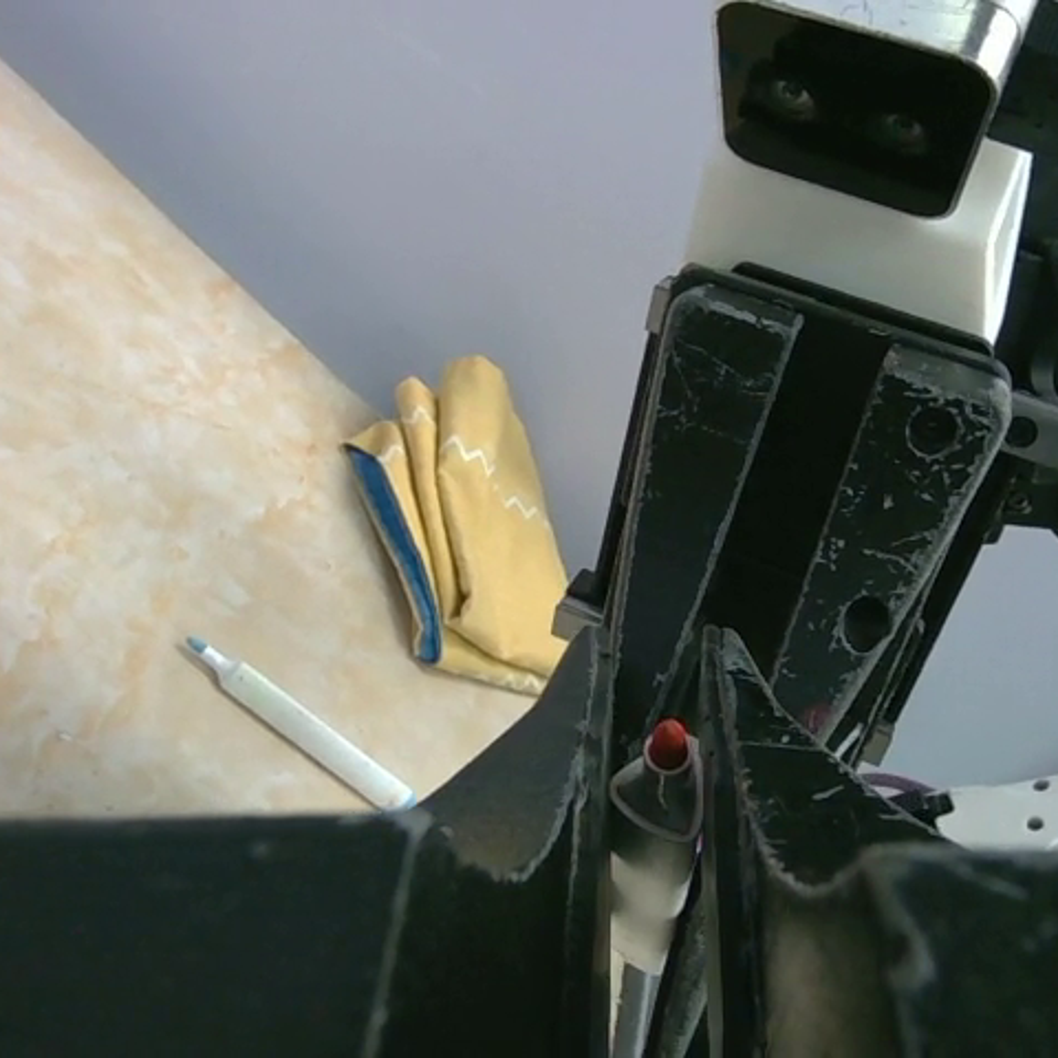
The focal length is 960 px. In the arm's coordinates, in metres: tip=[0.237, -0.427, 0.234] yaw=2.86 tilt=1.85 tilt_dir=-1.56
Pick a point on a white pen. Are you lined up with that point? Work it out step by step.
White pen: at (245, 684)
Going straight down, the gripper lands: below the picture
Error right in the picture ≈ -0.022 m
Error up in the picture ≈ 0.174 m
Picture right, in the arm's axes = (cos(yaw), sin(yaw)) = (cos(2.86), sin(2.86)) = (-0.961, 0.278)
Picture up, in the arm's axes = (-sin(yaw), cos(yaw)) = (-0.278, -0.961)
Move = error right × picture right + error up × picture up = -0.022 × (-0.961, 0.278) + 0.174 × (-0.278, -0.961) = (-0.027, -0.173) m
New position = tip + move = (0.237, -0.427) + (-0.027, -0.173) = (0.210, -0.600) m
Length of the move = √((-0.027)² + (-0.173)²) = 0.175 m
Lined up (within 0.02 m)? 0.175 ≥ 0.02, so no
